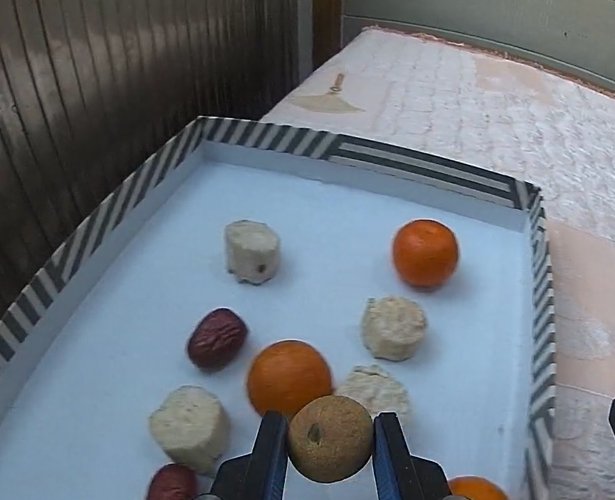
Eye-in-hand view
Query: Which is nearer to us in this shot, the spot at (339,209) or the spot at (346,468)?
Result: The spot at (346,468) is nearer.
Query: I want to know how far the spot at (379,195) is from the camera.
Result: It's roughly 268 mm from the lens.
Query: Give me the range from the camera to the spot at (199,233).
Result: Close to 242 mm.
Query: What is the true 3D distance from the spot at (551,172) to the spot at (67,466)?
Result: About 378 mm, straight-line.
